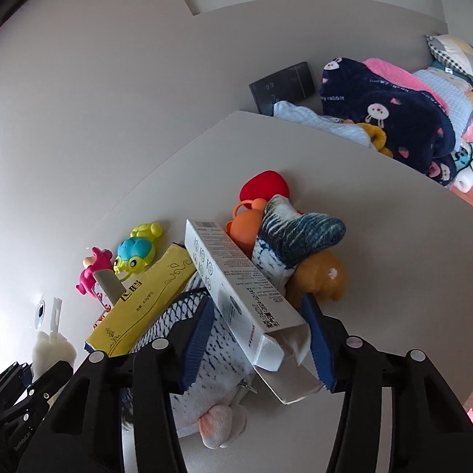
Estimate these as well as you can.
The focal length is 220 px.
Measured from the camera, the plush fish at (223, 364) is 118 mm away.
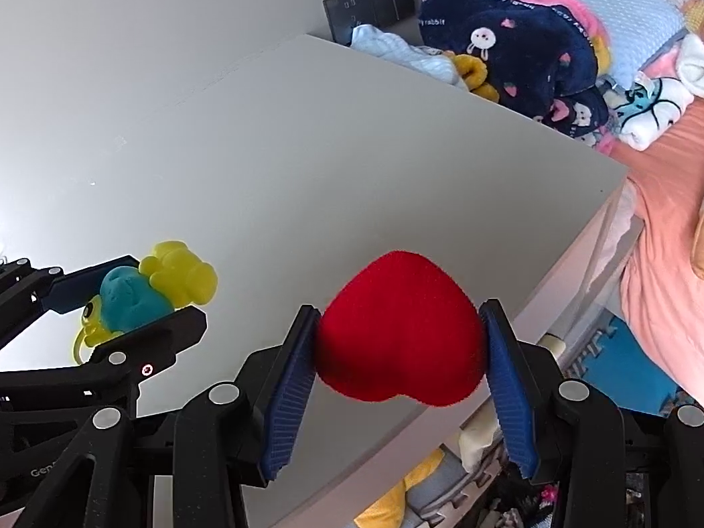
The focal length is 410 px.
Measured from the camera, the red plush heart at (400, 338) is 104 mm away.
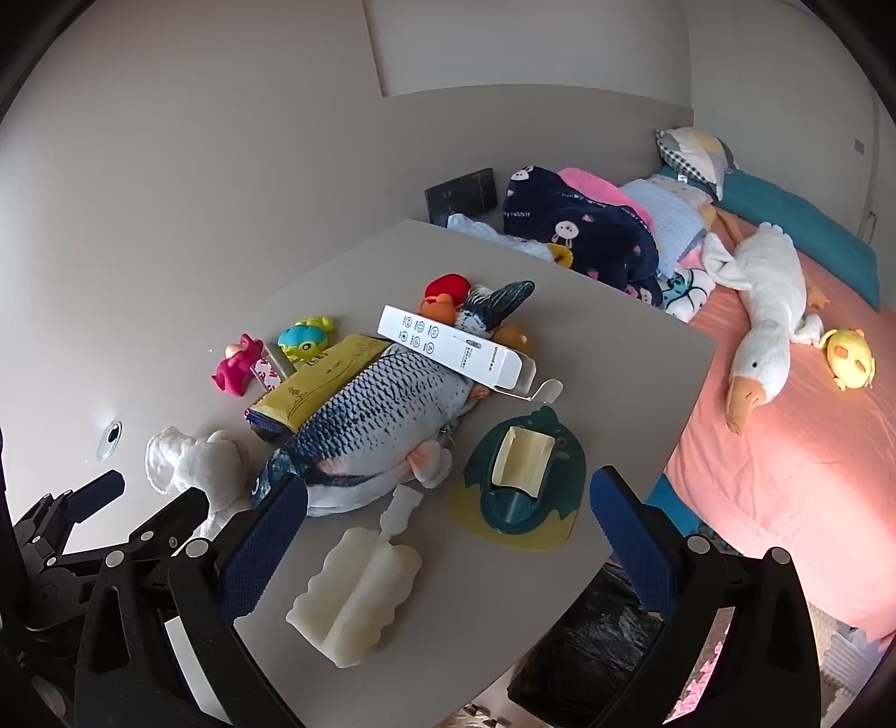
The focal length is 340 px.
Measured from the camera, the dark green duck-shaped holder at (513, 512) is 189 mm away.
